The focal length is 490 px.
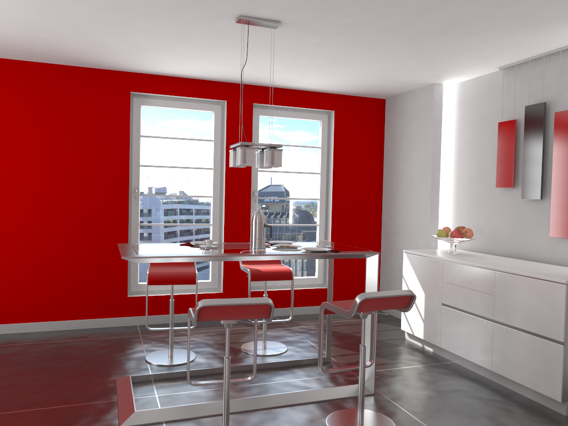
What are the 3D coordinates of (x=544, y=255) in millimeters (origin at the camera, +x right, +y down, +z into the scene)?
(2167, 358, 4093)

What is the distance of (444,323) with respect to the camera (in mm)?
4237

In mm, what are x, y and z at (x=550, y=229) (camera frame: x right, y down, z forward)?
(2152, 137, 3972)

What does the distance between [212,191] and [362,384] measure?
308cm

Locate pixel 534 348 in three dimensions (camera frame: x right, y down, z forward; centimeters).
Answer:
(171, 92, 335)

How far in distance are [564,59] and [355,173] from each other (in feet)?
8.35

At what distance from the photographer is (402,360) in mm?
4200

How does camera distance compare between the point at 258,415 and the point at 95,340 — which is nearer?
the point at 258,415

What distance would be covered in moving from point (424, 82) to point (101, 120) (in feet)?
10.9

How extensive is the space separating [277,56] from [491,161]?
224cm

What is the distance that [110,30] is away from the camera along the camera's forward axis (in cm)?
373

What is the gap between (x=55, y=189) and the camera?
189 inches

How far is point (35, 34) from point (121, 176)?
5.13 feet

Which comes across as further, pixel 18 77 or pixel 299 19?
pixel 18 77

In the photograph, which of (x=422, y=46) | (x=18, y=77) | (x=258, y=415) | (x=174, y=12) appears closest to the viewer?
(x=258, y=415)

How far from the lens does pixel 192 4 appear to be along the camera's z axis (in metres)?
3.18

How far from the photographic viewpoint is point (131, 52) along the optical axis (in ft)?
14.1

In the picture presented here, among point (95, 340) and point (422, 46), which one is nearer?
point (422, 46)

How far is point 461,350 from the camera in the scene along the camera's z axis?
13.2 ft

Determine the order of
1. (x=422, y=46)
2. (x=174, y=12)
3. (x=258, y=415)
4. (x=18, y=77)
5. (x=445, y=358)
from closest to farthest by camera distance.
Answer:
(x=258, y=415), (x=174, y=12), (x=422, y=46), (x=445, y=358), (x=18, y=77)

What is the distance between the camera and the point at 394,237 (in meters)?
5.83

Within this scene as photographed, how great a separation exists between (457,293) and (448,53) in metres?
2.00

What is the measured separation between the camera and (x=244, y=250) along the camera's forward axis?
3289 mm
